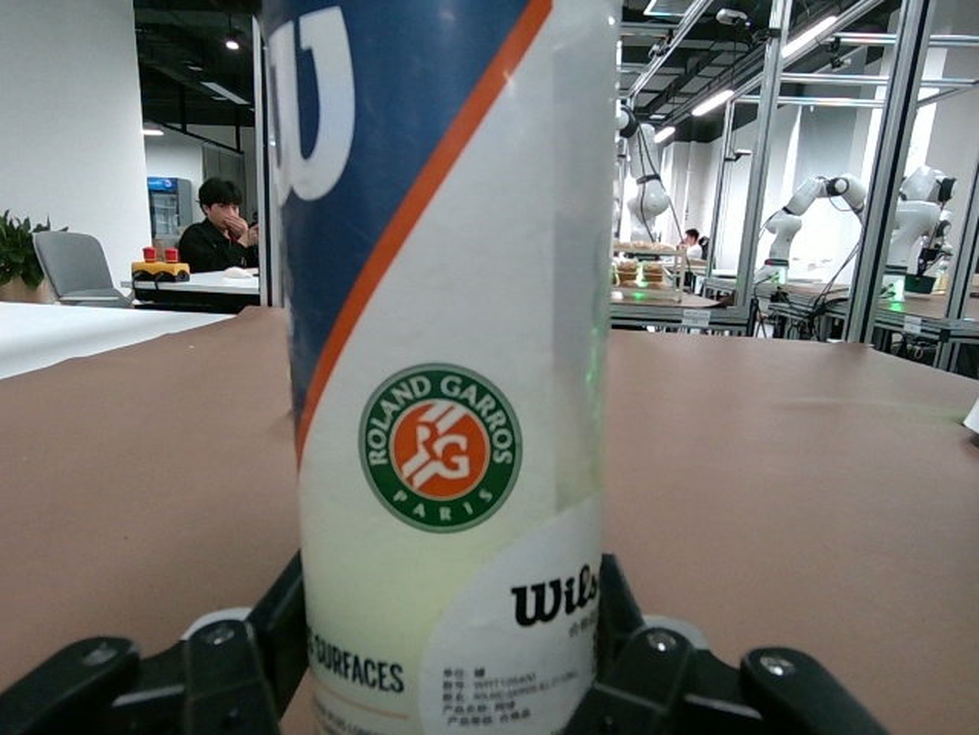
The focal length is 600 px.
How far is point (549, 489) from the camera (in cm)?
11.0
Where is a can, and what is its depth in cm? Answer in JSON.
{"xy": [444, 156], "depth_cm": 9.6}
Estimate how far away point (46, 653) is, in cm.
22.3
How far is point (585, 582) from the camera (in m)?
0.119
